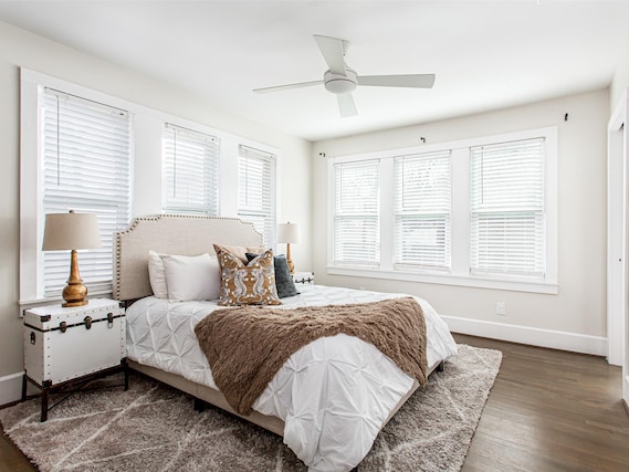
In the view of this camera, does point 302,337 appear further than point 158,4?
No

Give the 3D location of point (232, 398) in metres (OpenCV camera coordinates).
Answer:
(-0.47, 0.93, 2.02)

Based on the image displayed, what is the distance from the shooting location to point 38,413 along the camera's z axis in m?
2.36

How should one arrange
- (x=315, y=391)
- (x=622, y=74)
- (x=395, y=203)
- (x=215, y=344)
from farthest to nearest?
(x=395, y=203)
(x=622, y=74)
(x=215, y=344)
(x=315, y=391)

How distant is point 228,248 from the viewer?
3.28 m

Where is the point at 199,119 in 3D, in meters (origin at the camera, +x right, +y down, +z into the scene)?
(-1.25, -1.26, 3.84)

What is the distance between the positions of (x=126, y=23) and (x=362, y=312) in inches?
102

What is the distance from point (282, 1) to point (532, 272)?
11.7ft

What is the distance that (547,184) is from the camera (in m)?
3.64

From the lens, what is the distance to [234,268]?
2.89 meters

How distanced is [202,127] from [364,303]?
2.59 meters

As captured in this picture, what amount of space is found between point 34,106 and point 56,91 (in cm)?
22

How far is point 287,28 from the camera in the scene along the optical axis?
246 centimetres

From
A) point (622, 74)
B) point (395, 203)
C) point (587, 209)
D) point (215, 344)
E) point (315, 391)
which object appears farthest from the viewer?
point (395, 203)

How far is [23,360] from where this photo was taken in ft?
8.54

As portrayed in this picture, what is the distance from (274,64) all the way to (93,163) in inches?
68.6

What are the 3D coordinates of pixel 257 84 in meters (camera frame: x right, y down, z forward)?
(-0.55, -1.47, 3.40)

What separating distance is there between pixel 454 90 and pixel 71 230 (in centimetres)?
352

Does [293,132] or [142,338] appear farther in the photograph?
[293,132]

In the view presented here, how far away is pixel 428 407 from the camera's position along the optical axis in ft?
7.73

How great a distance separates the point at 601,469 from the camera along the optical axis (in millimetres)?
1743

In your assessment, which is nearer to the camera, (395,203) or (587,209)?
(587,209)

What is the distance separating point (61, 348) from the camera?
2.39 meters
